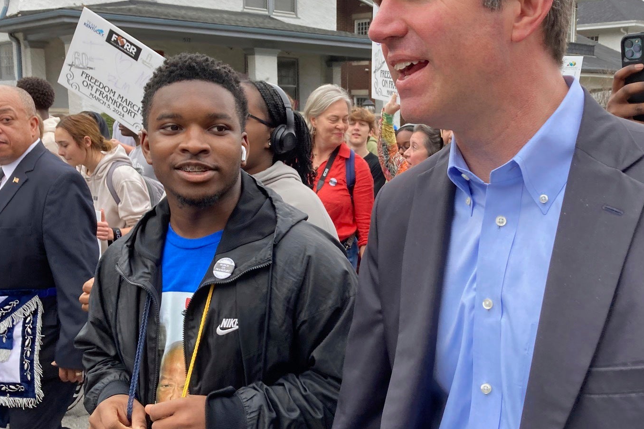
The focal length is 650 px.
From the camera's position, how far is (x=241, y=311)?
202cm

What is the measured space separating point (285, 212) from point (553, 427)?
4.22 feet

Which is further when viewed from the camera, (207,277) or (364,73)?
(364,73)

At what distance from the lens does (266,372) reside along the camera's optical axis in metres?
2.08

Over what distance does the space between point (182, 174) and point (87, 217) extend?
1.74m

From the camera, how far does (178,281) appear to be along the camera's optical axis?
2.18 metres

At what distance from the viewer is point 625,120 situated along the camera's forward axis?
53.1 inches

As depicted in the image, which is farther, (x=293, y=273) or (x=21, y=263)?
(x=21, y=263)

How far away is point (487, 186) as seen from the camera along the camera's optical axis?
1409 millimetres

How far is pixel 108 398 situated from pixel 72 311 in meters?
1.60

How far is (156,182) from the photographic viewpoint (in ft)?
18.4

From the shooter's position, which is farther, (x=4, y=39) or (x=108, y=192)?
(x=4, y=39)

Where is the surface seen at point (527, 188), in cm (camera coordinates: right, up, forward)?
(43, 5, 134)

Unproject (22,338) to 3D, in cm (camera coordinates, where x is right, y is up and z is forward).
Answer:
(-158, -66, 354)

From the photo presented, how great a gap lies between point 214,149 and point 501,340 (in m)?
1.25

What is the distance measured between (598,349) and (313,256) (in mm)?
1103

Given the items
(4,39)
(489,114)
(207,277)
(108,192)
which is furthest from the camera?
(4,39)

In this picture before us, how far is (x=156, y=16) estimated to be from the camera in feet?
55.2

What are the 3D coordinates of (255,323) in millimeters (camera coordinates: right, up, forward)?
(-205, -339, 2030)

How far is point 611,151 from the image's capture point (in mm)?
1261

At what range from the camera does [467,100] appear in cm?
140

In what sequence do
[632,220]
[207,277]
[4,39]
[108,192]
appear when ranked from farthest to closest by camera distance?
[4,39] > [108,192] > [207,277] > [632,220]

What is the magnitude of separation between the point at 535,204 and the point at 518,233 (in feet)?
0.23
